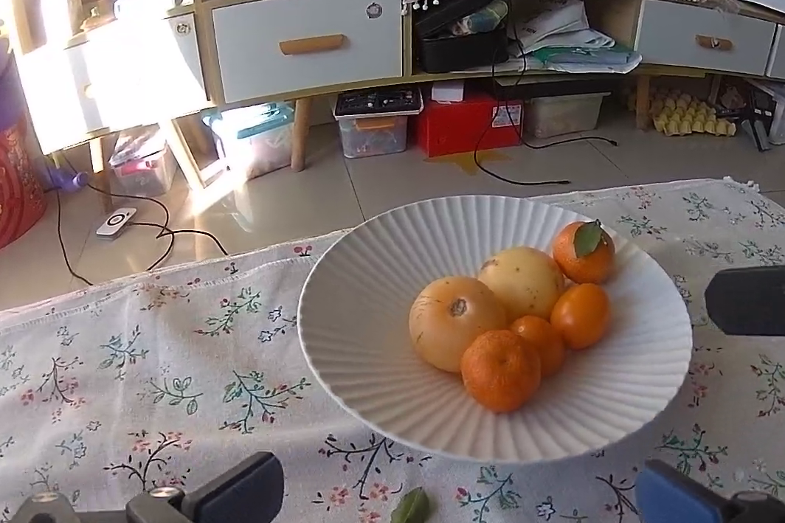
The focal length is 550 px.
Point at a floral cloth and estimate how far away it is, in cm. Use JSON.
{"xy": [105, 394], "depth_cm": 28.5}
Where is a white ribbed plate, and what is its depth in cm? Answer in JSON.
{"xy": [614, 387], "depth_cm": 26.7}
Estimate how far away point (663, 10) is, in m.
1.042
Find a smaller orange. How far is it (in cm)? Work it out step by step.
Pixel: (535, 330)
Edge pixels: (525, 316), (560, 368)
Apparent size = sqrt((560 - 525)^2 + (368 - 316)^2) = 63 px
Actual size ≈ 3.3 cm
Depth = focal length * actual size / apparent size = 550 * 3.3 / 63 = 28.8 cm
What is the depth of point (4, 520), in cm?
21.2
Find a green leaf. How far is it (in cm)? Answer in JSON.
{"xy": [412, 510], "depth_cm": 24.6}
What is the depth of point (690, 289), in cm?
36.8
